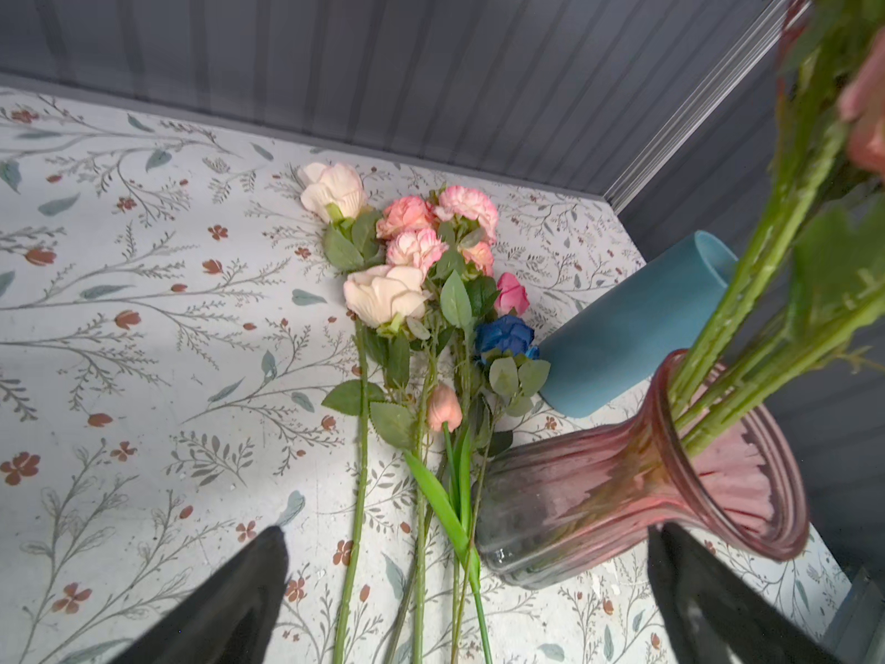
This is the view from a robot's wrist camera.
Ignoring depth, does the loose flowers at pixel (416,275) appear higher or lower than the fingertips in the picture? The loose flowers at pixel (416,275) is higher in the picture.
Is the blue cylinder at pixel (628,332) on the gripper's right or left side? Right, as far as I can tell.
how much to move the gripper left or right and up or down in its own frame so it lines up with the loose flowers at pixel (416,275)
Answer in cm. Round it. In the gripper frame, pointing the fingers straight at the loose flowers at pixel (416,275) calls for a shift of 5 cm left and 3 cm down.
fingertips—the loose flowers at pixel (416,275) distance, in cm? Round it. It measures 28 cm.
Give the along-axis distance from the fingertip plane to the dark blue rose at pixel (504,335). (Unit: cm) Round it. Approximately 26 cm.
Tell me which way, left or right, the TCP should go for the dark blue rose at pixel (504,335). My answer: right.
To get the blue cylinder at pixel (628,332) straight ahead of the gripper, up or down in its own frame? For pointing at the blue cylinder at pixel (628,332), the required vertical shift in the end effector's frame is down.
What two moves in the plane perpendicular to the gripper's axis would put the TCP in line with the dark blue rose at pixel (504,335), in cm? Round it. Move the gripper 4 cm right and 8 cm down.
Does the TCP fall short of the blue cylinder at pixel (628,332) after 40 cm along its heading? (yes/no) No.
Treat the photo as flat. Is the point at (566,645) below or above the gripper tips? In the photo, the point at (566,645) is below the gripper tips.
